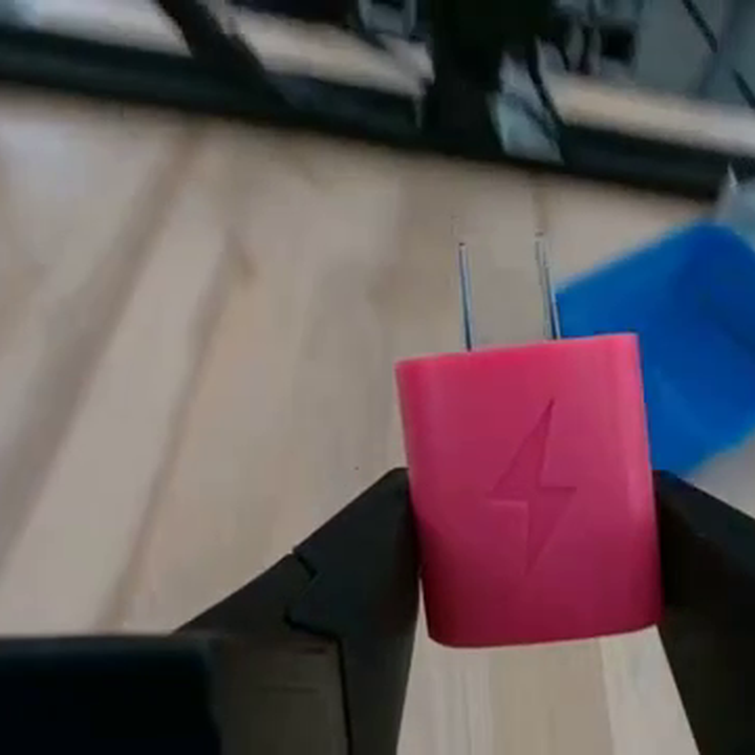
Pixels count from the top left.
Question: The pink plug block is how far from the camera?
Answer: 8.5cm

Question: For a two-finger grasp, how wide is the pink plug block?
Answer: 3.1cm

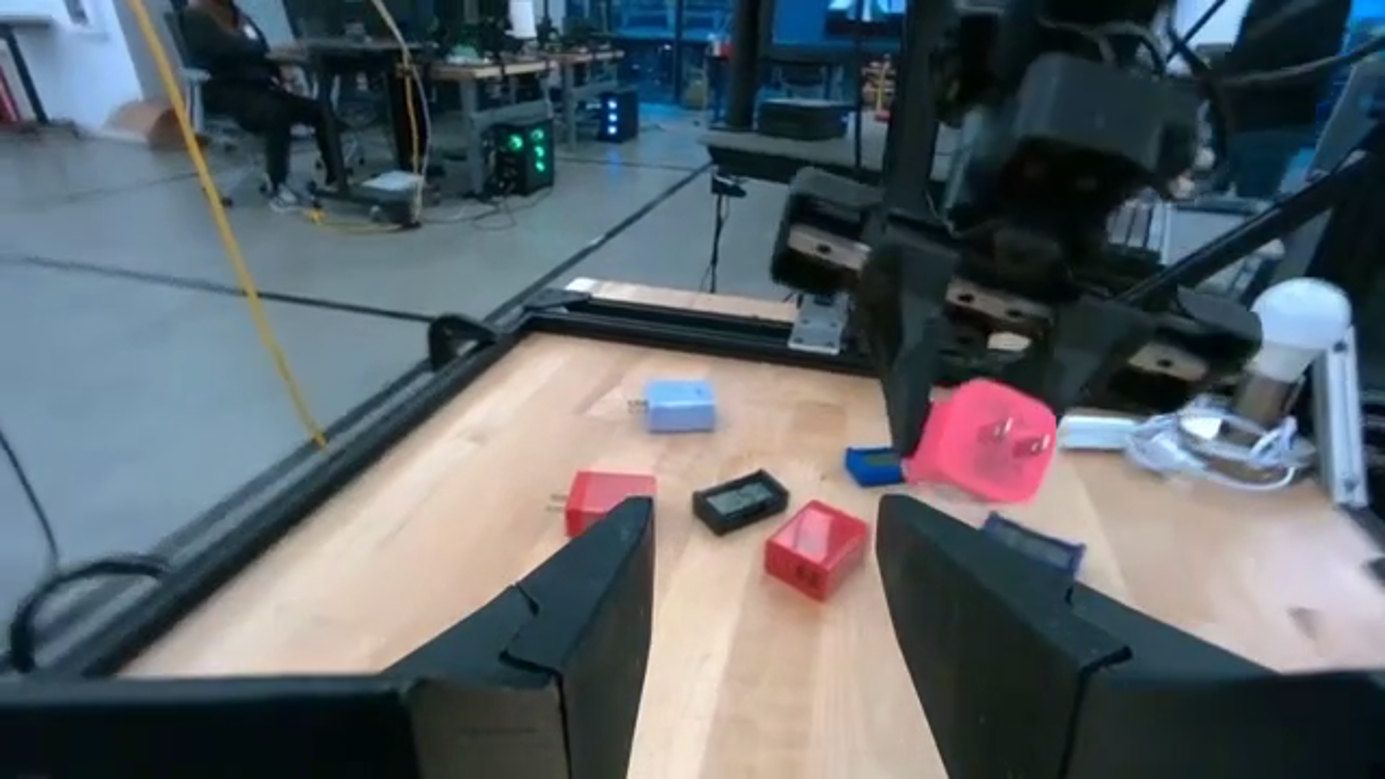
Question: The pink-red plug block at column 983, row 453 is how far from the camera?
Answer: 22.0cm

Question: For a two-finger grasp, how wide is the red block at column 814, row 548?
Answer: 5.7cm

